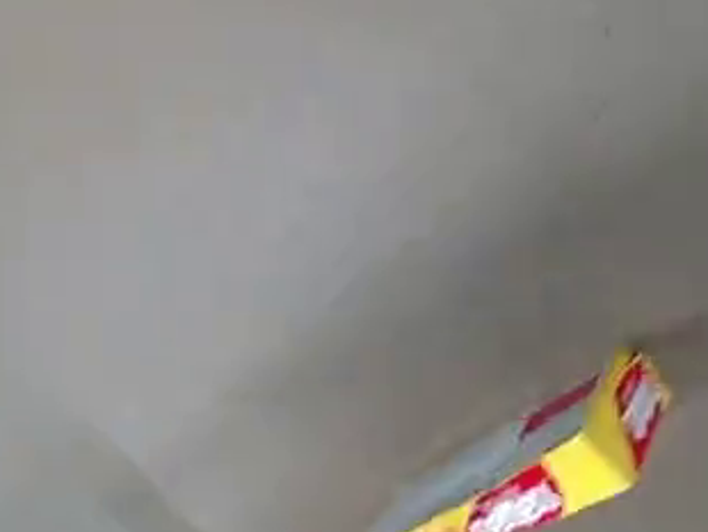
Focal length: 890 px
I'd like the distance from the camera to the surface at (97, 117). approximately 56.6 cm
Pick the nearer of the surface at (65, 220) and the surface at (254, 160). the surface at (254, 160)
The surface at (206, 117) — depth? approximately 53.0 cm
depth from camera for the surface at (432, 494) approximately 53.0 cm
